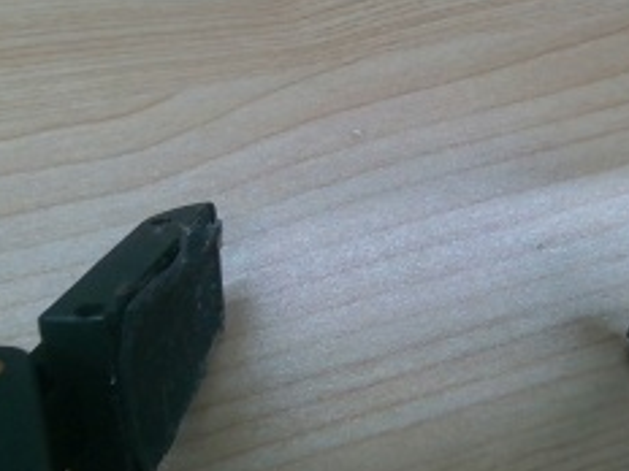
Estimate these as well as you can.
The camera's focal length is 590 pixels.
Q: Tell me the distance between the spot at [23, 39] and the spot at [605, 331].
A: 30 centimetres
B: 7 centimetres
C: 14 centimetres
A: C
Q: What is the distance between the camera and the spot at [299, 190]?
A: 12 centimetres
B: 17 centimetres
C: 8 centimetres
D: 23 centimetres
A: A
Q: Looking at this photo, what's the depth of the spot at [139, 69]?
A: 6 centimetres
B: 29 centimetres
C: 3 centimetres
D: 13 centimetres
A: D
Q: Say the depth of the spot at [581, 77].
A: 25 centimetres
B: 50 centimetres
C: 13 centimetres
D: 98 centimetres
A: C
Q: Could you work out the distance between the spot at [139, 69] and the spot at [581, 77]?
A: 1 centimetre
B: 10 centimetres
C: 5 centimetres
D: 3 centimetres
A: B
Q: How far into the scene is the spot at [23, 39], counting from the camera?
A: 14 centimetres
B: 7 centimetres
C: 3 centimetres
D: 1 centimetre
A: A
